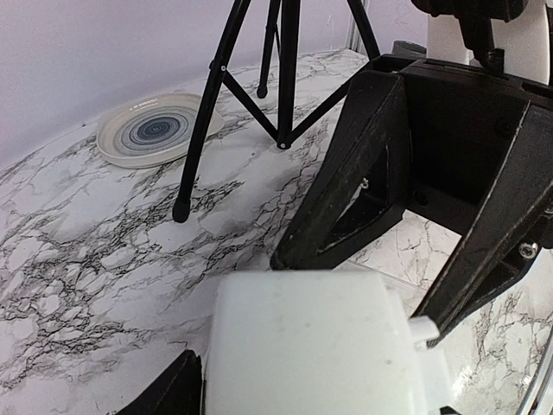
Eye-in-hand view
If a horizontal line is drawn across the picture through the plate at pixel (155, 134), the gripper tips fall below it.
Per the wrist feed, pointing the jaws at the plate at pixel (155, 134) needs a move up.
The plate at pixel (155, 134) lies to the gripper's left.
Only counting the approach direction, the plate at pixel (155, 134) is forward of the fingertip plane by 340 millimeters.
